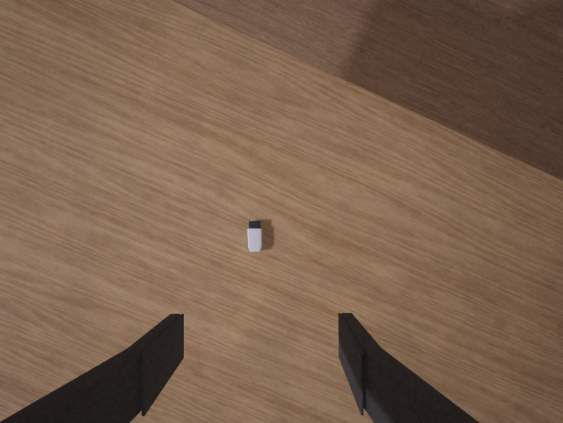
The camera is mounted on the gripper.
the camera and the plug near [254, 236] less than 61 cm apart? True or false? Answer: True
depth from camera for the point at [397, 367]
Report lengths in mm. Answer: 74 mm
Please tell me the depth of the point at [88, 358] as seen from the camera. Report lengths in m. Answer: 0.298 m
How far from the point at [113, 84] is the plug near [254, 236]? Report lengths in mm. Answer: 250 mm
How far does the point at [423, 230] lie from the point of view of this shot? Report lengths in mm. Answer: 318 mm
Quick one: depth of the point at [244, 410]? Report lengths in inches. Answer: 12.0 in
